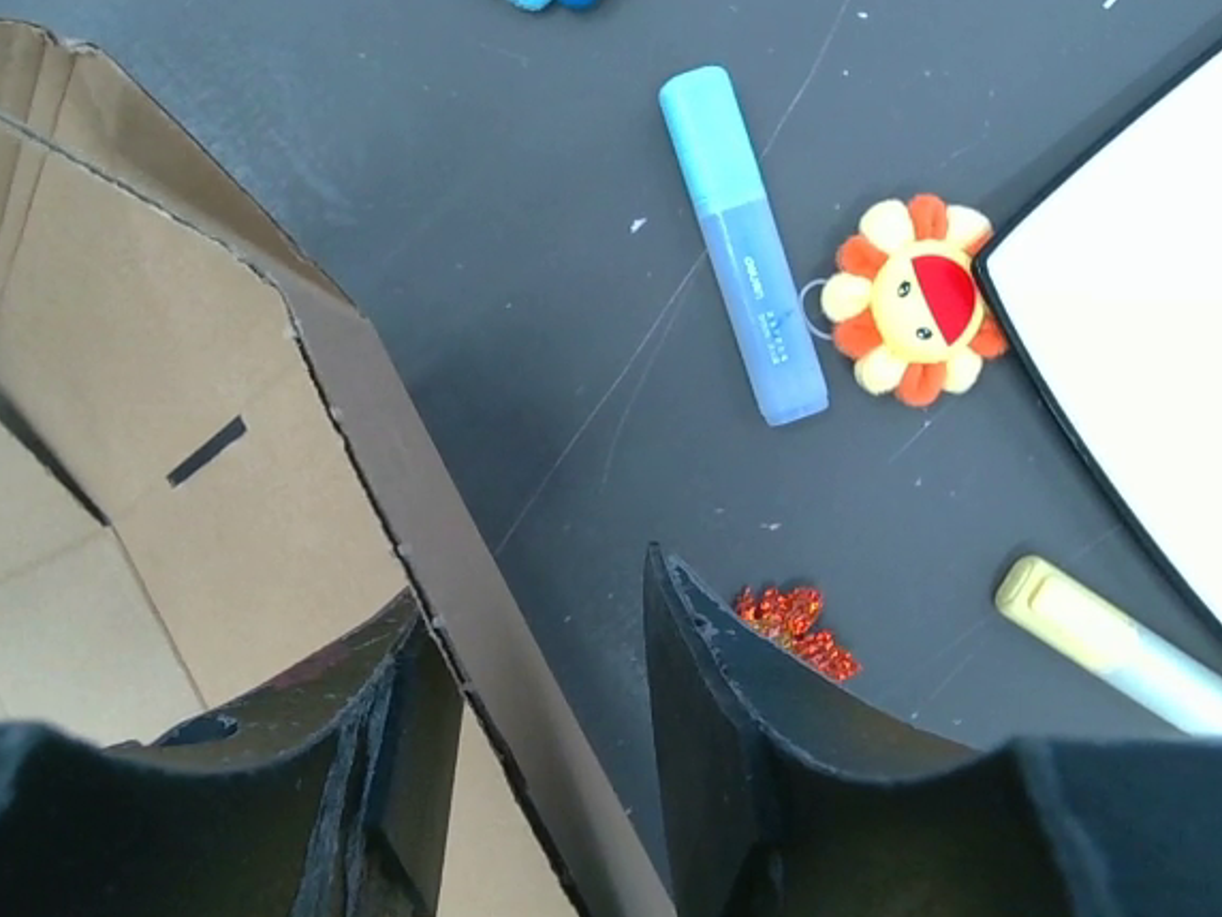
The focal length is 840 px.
width across the smiling flower toy at (917, 332): 50 mm.
spatial distance the cardboard at (148, 343) to the smiling flower toy at (917, 332): 223 mm.
estimated depth of the smiling flower toy at (917, 332): 270 mm.
